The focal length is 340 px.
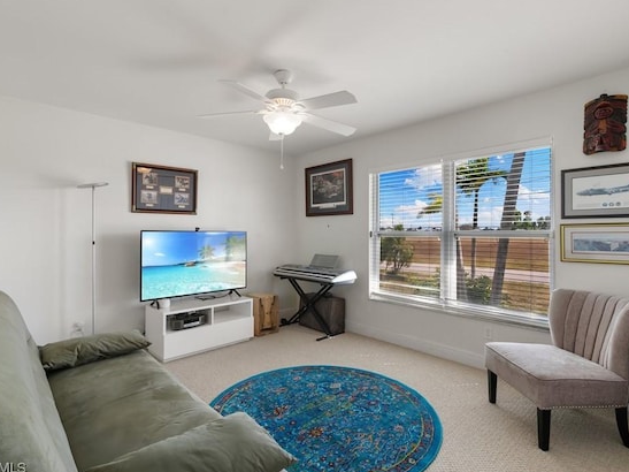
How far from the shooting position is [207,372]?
313 cm

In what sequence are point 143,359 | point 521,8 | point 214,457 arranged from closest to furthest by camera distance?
1. point 214,457
2. point 521,8
3. point 143,359

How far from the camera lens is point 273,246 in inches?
195

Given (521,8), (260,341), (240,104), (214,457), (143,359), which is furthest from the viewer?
(260,341)

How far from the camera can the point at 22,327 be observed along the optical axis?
1.76m

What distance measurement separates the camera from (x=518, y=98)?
117 inches

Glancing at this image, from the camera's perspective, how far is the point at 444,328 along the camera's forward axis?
137 inches

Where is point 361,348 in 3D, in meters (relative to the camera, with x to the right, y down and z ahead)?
(0.52, 1.24, 3.76)

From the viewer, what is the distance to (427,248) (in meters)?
3.74

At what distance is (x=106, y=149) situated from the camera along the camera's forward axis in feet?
11.4

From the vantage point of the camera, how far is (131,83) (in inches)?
107

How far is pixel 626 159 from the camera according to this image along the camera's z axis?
2.45 metres

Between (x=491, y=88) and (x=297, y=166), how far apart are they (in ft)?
9.66

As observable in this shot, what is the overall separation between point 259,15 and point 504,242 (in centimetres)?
274

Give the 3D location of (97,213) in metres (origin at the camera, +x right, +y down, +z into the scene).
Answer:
(-2.19, -0.23, 3.44)

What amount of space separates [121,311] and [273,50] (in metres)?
3.00

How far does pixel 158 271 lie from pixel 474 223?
3.23 metres

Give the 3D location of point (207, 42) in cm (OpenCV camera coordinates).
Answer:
(-66, -120, 212)

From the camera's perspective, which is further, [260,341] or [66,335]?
[260,341]

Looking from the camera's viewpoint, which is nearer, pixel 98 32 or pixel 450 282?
pixel 98 32

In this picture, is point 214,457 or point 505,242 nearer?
point 214,457

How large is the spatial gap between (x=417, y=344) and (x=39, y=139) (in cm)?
422

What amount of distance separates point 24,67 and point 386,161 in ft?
11.0
